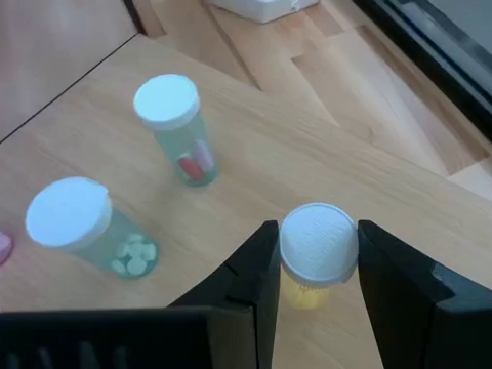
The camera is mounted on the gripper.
If the camera had to face the pale blue-green medicine bottle at (167, 100) squarely, which way would it rotate, left or right? left
Of two statements, 'the pale blue-green medicine bottle at (167, 100) is left of the centre' and 'the pale blue-green medicine bottle at (167, 100) is right of the centre', which is true, the second or the first? the first
